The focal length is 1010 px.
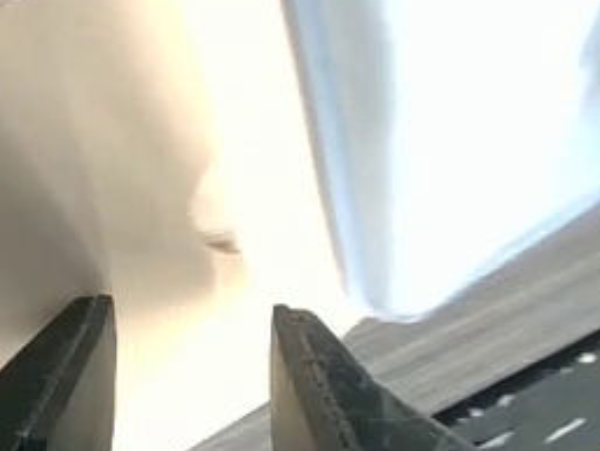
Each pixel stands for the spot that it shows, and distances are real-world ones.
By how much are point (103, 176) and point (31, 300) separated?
0.022m

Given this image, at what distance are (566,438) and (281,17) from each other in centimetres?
19.4

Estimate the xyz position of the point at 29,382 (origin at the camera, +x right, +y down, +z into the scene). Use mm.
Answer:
(-29, 17, 105)

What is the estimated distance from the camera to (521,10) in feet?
0.497

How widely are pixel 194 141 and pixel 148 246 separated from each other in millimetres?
19

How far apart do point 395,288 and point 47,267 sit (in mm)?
66

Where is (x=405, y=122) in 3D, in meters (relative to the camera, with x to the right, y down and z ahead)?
(0.015, -0.016, 0.154)

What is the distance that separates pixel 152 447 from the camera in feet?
0.618

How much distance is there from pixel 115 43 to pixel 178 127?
0.019 metres

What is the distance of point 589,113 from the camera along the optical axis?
0.583 feet

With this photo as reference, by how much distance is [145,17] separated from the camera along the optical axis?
130mm

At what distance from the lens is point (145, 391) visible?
176 millimetres

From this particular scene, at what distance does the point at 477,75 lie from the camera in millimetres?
156

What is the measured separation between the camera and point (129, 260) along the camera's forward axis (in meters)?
0.154

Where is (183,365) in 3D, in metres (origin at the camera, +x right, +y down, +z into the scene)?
(-0.021, 0.025, 0.177)

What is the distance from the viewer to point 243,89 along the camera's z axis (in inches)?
5.78

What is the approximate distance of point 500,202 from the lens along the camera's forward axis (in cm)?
18.1
